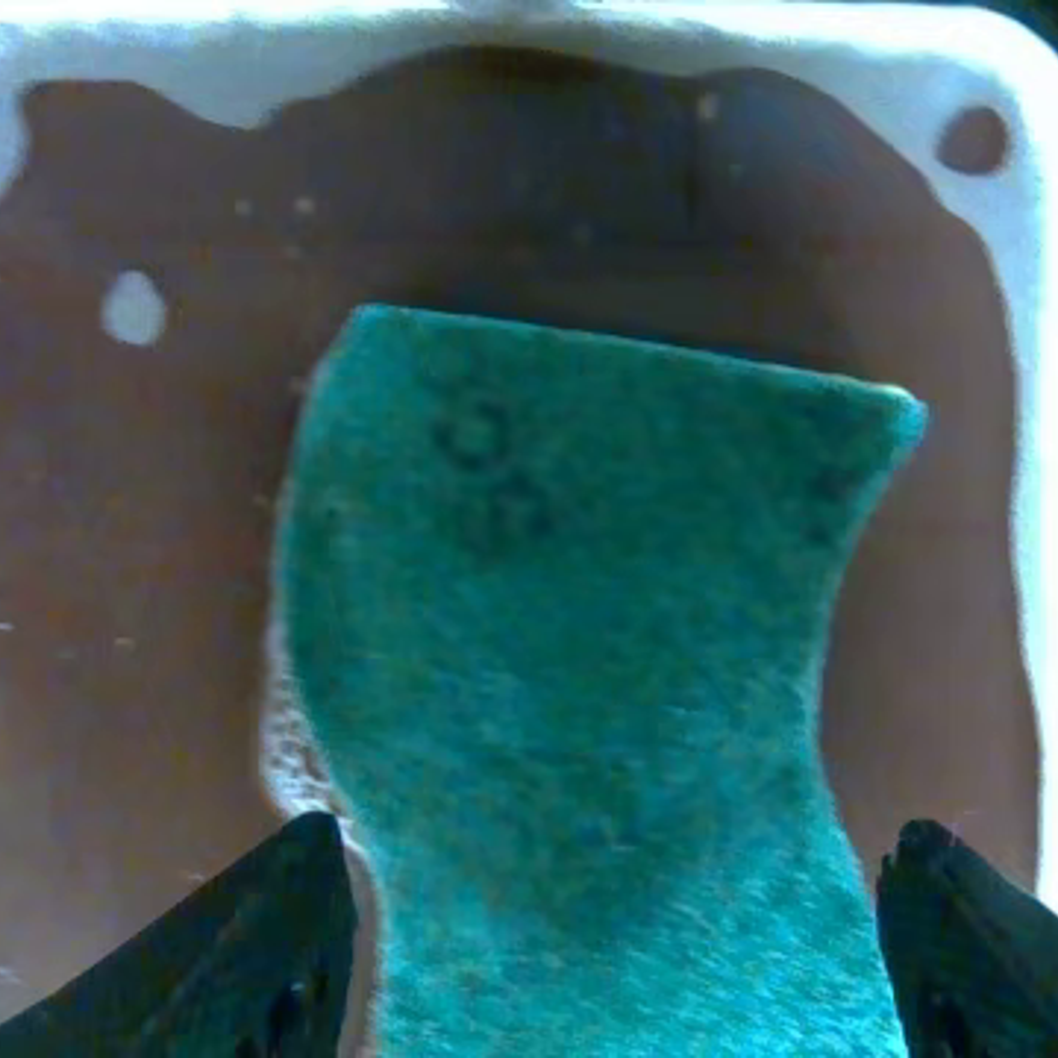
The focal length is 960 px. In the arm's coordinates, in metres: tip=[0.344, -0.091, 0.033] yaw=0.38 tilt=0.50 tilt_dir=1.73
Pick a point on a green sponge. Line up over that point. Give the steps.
Green sponge: pixel (583, 677)
Where the gripper would land: (596, 834)
Offset right in the picture ≈ -0.001 m
Offset up in the picture ≈ 0.018 m
Picture right, in the arm's axes = (cos(yaw), sin(yaw)) = (cos(0.38), sin(0.38)) = (0.929, 0.371)
Picture up, in the arm's axes = (-sin(yaw), cos(yaw)) = (-0.371, 0.929)
Move = offset right * picture right + offset up * picture up = -0.001 * (0.929, 0.371) + 0.018 * (-0.371, 0.929) = (-0.008, 0.016) m
Target = tip + move = (0.344, -0.091) + (-0.008, 0.016) = (0.336, -0.075) m
Length of the move = sqrt((-0.008)^2 + 0.016^2) = 0.018 m
Lined up before the move (within 0.02 m)? 0.018 < 0.02, so yes
